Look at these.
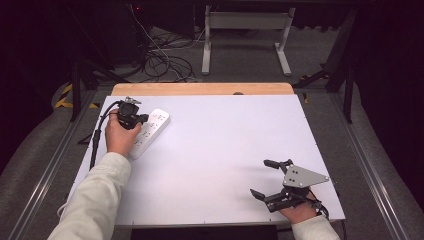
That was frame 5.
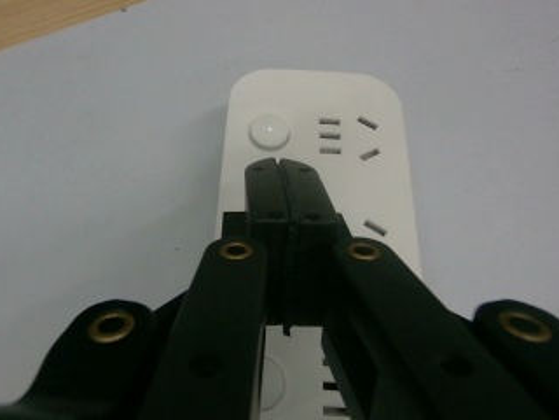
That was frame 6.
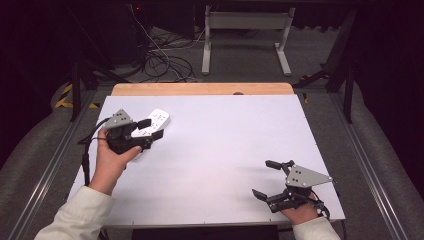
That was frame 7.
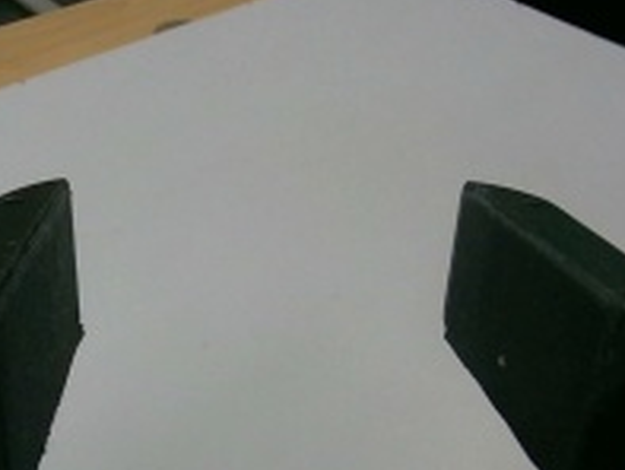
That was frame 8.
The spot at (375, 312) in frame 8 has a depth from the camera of 0.316m.
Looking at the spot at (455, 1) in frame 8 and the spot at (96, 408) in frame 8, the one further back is the spot at (455, 1) in frame 8.
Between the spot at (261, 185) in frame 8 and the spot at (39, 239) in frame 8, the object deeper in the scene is the spot at (261, 185) in frame 8.
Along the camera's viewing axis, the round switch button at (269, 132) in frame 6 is 0.143m out.
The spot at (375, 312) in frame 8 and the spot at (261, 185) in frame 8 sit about 0.098m from each other.
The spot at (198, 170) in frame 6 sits 0.169m from the camera.
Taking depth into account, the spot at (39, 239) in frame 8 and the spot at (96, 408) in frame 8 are 0.180m apart.
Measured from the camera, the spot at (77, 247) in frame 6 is 0.150m away.
